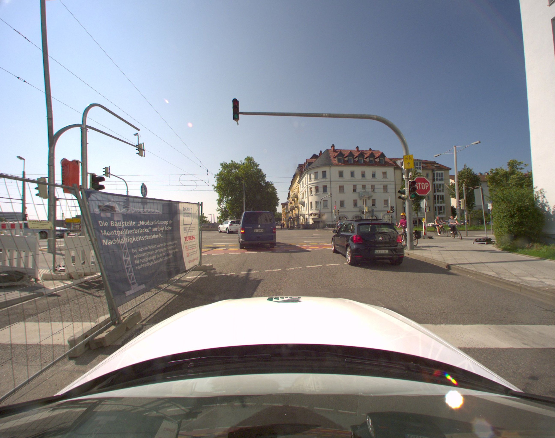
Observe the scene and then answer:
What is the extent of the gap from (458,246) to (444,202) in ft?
172

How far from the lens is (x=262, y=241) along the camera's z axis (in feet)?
32.5

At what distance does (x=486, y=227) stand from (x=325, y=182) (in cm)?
3757

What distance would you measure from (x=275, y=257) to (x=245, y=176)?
36.3 meters

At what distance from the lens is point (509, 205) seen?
333 inches

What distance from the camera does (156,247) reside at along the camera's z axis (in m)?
4.08

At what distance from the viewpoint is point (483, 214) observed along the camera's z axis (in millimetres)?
11176

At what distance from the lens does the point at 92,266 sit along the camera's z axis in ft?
17.3

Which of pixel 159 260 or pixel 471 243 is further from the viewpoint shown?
pixel 471 243

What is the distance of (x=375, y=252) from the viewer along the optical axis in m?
5.79

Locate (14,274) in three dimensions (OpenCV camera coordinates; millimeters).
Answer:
(-5933, 1236, 4620)

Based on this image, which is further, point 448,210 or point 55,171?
point 448,210

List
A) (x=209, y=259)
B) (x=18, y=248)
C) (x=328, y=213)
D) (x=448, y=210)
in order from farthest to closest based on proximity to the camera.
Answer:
(x=448, y=210), (x=328, y=213), (x=209, y=259), (x=18, y=248)

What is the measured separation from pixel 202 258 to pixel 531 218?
12.3 meters

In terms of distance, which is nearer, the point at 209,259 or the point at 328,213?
the point at 209,259

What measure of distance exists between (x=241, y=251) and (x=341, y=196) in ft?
138

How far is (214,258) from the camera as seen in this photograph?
25.5 feet

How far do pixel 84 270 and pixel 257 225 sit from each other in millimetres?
6137

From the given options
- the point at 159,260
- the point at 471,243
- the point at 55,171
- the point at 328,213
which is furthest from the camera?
the point at 328,213

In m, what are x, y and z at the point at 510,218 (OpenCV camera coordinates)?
(9.27, 0.01, 8.41)

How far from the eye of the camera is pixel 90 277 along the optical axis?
17.5 ft

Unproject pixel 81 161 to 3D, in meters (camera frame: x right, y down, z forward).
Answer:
(-6.09, -1.70, 6.34)

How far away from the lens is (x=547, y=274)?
189 inches
